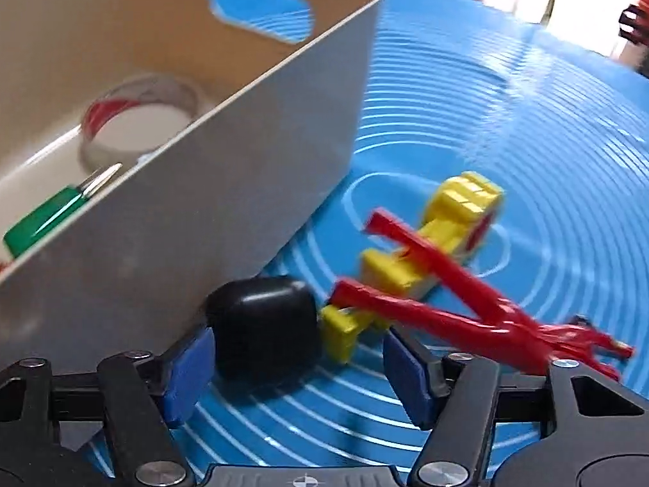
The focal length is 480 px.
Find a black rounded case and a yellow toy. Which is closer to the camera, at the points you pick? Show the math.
Black rounded case: at (266, 327), depth ≈ 17.5 cm
Yellow toy: at (450, 207), depth ≈ 21.6 cm
Compare the depths: 17.5 < 21.6
Closer to the camera: black rounded case
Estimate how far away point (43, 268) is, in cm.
10.3
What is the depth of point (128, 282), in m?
0.136
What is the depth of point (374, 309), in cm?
18.5
